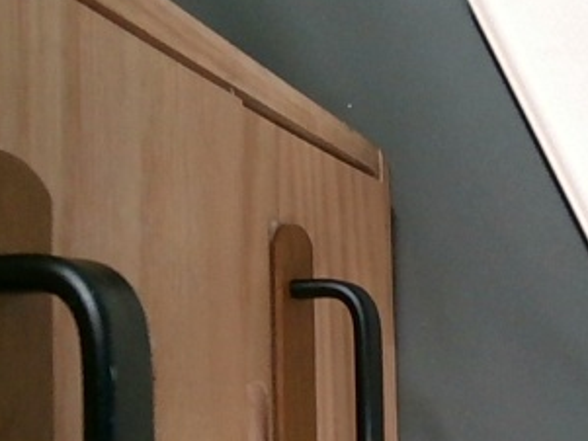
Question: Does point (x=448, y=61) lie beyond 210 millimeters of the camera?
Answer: Yes

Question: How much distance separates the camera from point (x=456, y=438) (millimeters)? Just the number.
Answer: 379

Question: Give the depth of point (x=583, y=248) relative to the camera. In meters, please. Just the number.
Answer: 0.363

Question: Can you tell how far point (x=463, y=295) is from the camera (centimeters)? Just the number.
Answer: 38.7

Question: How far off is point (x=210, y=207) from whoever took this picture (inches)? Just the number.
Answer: 9.8

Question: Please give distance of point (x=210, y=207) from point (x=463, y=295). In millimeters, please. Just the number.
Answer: 185

